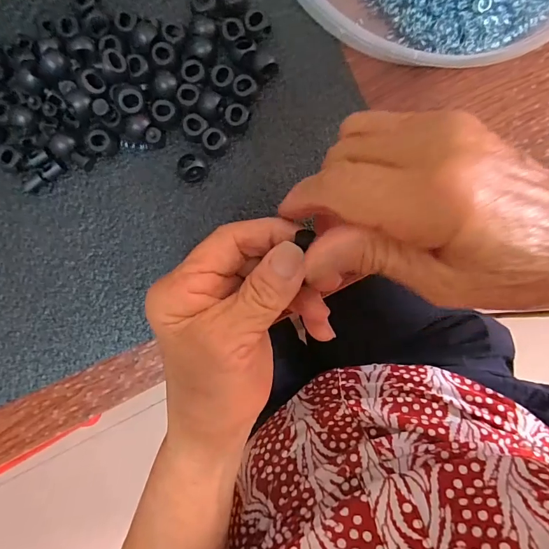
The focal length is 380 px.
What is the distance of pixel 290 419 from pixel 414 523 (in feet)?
0.415

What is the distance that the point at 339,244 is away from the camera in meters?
0.150

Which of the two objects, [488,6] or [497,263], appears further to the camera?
[488,6]

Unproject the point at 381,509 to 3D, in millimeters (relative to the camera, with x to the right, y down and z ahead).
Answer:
(61, 135, 216)

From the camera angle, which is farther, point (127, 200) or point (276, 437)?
point (276, 437)

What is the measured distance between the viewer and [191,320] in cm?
16.6

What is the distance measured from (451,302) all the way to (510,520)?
0.138 metres

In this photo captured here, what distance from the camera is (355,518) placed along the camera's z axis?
217 millimetres

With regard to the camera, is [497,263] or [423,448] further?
[423,448]

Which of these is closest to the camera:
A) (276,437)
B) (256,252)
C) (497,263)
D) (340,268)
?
(497,263)

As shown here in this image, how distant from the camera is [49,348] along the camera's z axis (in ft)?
0.832

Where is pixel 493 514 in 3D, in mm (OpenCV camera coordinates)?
(116, 127, 199)

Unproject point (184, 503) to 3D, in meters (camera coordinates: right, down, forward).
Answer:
(-0.047, 0.120, 0.197)

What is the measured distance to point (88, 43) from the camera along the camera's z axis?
232mm

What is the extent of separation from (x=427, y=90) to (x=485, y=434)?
0.246 metres

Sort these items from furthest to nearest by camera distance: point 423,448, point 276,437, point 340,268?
point 276,437 > point 423,448 > point 340,268

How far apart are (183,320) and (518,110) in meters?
0.254

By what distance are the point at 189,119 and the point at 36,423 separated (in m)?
0.236

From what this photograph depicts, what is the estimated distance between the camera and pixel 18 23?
23.9cm

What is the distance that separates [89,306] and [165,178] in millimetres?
99

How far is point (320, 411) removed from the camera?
0.293 meters

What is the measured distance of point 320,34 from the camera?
9.56 inches

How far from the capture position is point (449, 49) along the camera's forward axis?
0.232m
